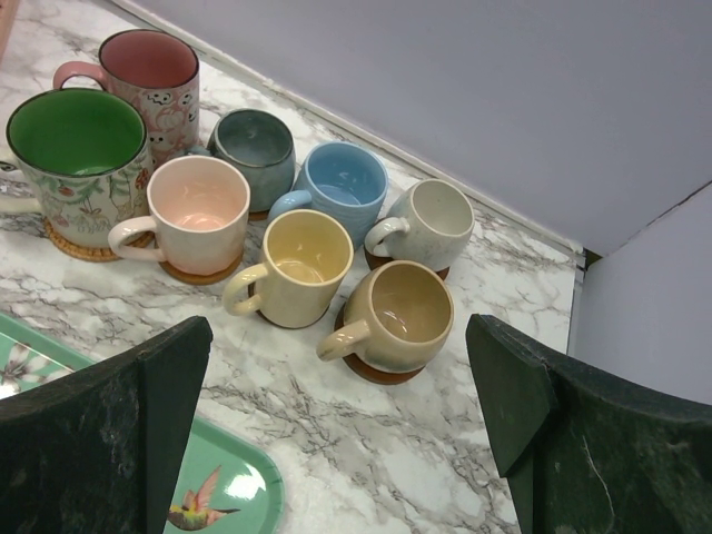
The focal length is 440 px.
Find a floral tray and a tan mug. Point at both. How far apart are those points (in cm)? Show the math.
Floral tray: pixel (228, 478), depth ≈ 37.0 cm
Tan mug: pixel (398, 312), depth ≈ 46.3 cm
Offset in the image plane ≈ 20.3 cm
Depth offset = 46.3 - 37.0 = 9.3 cm
Total distance = √(offset in the image plane² + depth offset²) = √(20.3² + 9.3²) = 22.3 cm
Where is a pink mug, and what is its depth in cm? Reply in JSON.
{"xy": [147, 67], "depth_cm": 43.8}
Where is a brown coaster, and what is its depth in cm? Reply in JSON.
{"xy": [82, 253], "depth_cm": 42.4}
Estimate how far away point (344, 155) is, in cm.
48.1
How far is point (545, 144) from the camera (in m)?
0.56
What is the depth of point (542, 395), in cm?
9.2
